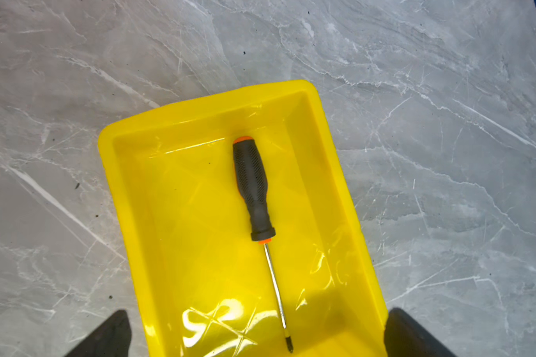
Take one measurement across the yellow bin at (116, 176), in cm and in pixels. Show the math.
Real size ≈ 17.6 cm
Edges: (134, 289), (363, 234)
Size in pixels = √((363 − 134)² + (289 − 234)²) = 236 px
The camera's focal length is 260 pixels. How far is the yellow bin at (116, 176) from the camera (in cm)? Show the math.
Distance = focal length × real size ÷ size in pixels = 260 × 17.6 ÷ 236 = 19.4 cm
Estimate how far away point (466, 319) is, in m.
0.305
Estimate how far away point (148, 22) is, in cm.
29.2
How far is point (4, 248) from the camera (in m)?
0.234
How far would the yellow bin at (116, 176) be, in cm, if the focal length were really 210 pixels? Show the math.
Distance = focal length × real size ÷ size in pixels = 210 × 17.6 ÷ 236 = 15.7 cm
